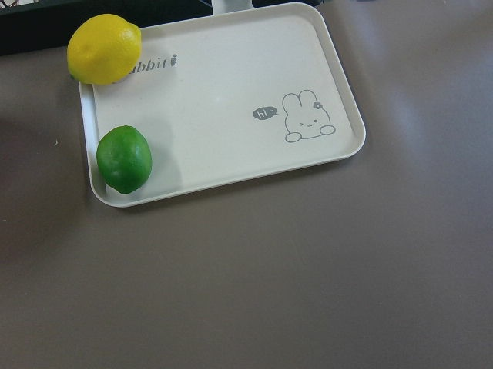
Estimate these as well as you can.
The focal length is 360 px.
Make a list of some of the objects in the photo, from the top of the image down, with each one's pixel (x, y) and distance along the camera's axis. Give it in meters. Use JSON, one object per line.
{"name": "yellow lemon", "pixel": [105, 48], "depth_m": 0.379}
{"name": "white rectangular tray", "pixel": [217, 100], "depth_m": 0.424}
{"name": "green lime", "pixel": [124, 161], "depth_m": 0.350}

